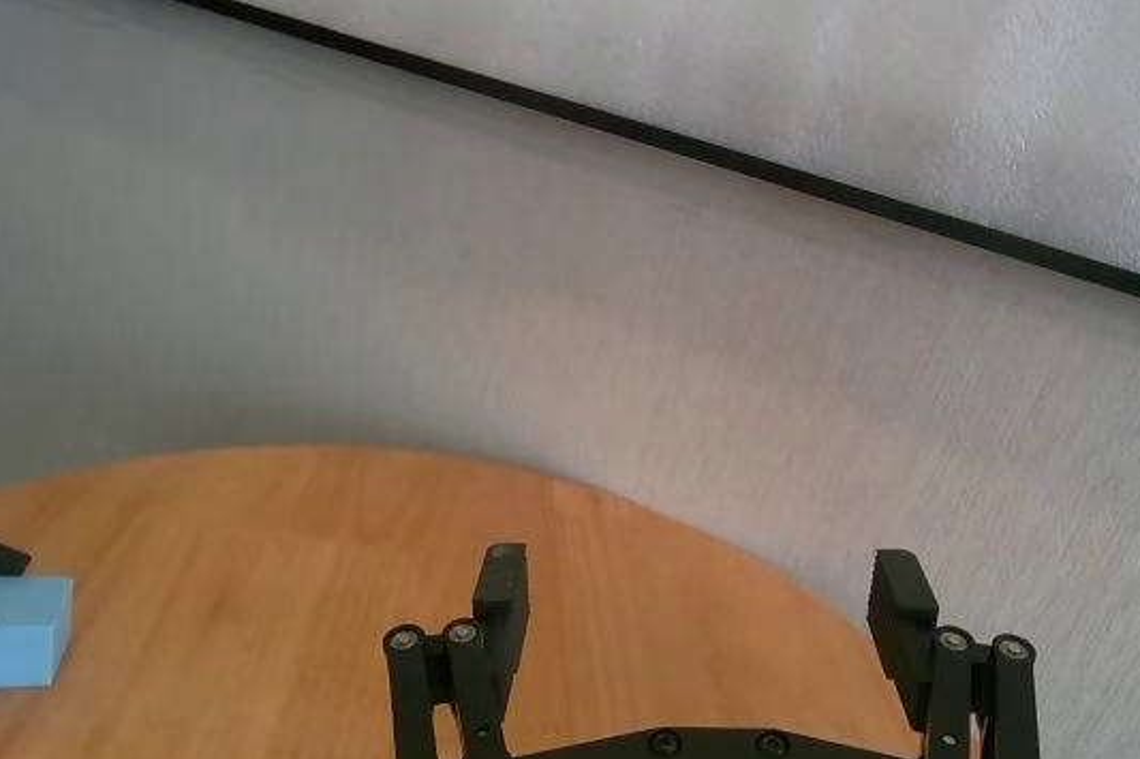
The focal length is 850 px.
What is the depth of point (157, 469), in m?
0.484
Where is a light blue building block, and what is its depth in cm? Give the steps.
Position in the image: (16, 655)
Edges: (14, 578), (14, 687)
Span in pixels = 687 - 578 = 109 px
Real span ≈ 4.2 cm
Distance = focal length × real span / span in pixels = 850 × 4.2 / 109 = 32.8 cm
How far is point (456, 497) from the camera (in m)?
0.537
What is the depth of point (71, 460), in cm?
77.7
